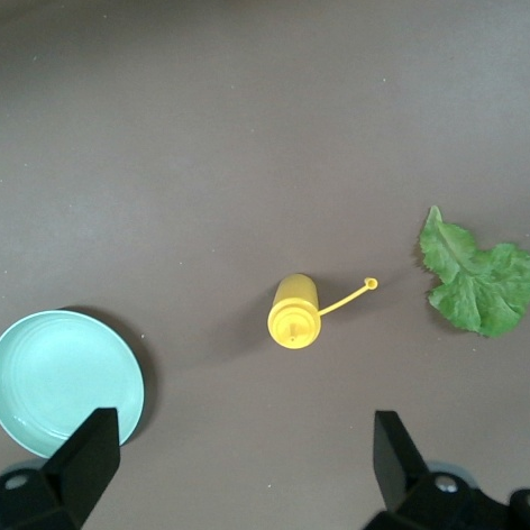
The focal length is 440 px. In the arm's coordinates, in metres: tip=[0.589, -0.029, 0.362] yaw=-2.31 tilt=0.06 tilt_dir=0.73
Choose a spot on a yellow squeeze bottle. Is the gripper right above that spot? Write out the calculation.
Yellow squeeze bottle: pixel (294, 317)
Going straight down, the gripper lands at: (280, 296)
Gap right in the image ≈ 0.013 m
Gap up in the image ≈ -0.011 m
Image right, in the arm's axes = (cos(yaw), sin(yaw)) = (cos(-2.31), sin(-2.31)) = (-0.674, -0.739)
Image up, in the arm's axes = (-sin(yaw), cos(yaw)) = (0.739, -0.674)
Move = gap right × image right + gap up × image up = 0.013 × (-0.674, -0.739) + (-0.011) × (0.739, -0.674) = (-0.017, -0.002) m
Target = tip + move = (0.589, -0.029) + (-0.017, -0.002) = (0.572, -0.031) m
Distance to move = √((-0.017)² + (-0.002)²) = 0.017 m
Lined up (within 0.02 m)? 0.017 < 0.02, so yes
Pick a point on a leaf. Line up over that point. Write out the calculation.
Leaf: pixel (484, 294)
Going straight down, the gripper lands at: (280, 296)
Gap right in the image ≈ 0.234 m
Gap up in the image ≈ -0.019 m
Image right, in the arm's axes = (cos(yaw), sin(yaw)) = (cos(-2.31), sin(-2.31)) = (-0.674, -0.739)
Image up, in the arm's axes = (-sin(yaw), cos(yaw)) = (0.739, -0.674)
Move = gap right × image right + gap up × image up = 0.234 × (-0.674, -0.739) + (-0.019) × (0.739, -0.674) = (-0.172, -0.160) m
Target = tip + move = (0.589, -0.029) + (-0.172, -0.160) = (0.417, -0.189) m
Distance to move = √((-0.172)² + (-0.160)²) = 0.235 m
Lined up before moving (within 0.02 m)? 0.235 ≥ 0.02, so no
